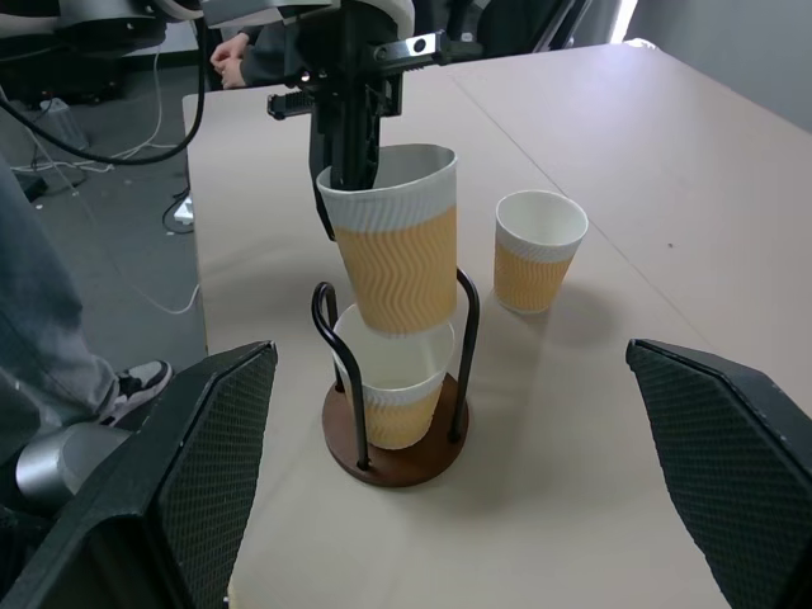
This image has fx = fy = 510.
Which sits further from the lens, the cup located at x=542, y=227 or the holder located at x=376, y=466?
The cup.
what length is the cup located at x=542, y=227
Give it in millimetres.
102mm.
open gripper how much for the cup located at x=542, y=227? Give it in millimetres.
61mm.
